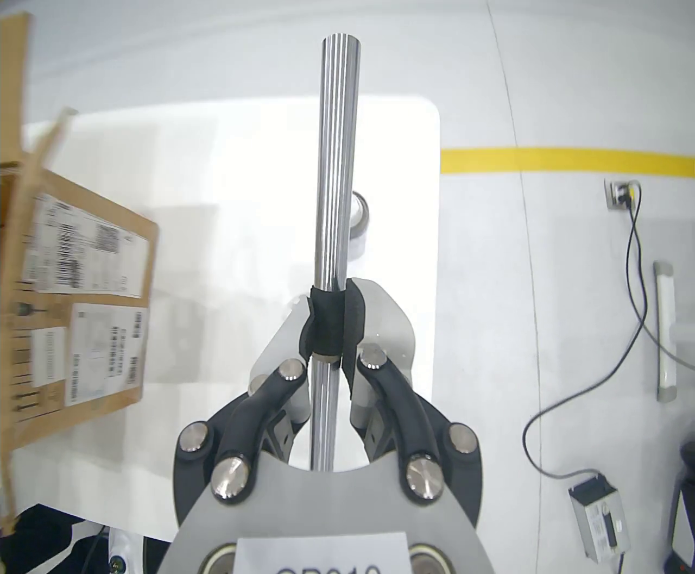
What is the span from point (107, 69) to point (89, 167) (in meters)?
1.248

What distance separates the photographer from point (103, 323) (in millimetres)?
273

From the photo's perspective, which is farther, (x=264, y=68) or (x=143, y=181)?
(x=264, y=68)

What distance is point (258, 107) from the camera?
34.5 centimetres

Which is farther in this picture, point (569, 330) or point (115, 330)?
point (569, 330)

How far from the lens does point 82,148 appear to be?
1.175 ft

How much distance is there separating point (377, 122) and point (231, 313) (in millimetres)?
309

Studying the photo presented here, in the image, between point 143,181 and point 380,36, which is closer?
point 143,181

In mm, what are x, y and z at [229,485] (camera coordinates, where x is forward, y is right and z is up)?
(58, -24, -43)

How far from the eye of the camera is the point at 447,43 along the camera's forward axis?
973 mm

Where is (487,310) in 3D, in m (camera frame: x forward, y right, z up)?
(0.830, 0.474, -0.068)

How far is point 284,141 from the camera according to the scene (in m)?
0.339

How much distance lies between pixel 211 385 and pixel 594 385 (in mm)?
1103

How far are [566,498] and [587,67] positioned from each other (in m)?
1.610

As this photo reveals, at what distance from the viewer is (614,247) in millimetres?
844

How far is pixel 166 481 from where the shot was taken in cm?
32.1

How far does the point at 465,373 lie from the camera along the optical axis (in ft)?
2.669

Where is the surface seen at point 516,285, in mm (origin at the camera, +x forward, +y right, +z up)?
(835, 576, 11)

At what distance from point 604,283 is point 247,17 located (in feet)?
5.740

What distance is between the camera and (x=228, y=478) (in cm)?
5.9

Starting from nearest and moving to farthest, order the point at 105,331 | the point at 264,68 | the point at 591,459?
the point at 105,331, the point at 591,459, the point at 264,68

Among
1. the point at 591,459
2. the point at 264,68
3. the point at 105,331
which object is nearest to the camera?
the point at 105,331

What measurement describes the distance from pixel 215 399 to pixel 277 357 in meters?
0.288
